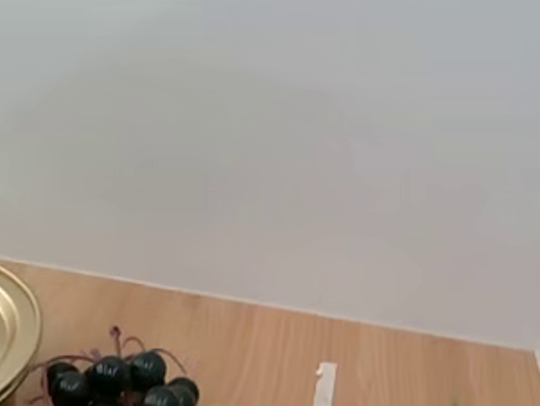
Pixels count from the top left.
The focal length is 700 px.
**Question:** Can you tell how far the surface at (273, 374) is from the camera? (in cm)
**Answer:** ~47.5 cm

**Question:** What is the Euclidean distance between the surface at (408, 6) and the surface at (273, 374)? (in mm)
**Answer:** ~257 mm

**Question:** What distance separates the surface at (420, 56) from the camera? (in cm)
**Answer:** ~44.8 cm

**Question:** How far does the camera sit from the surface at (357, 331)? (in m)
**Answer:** ~0.529 m

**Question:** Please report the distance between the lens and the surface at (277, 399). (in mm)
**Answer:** ~452 mm

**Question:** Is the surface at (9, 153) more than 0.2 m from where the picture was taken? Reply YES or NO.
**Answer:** YES

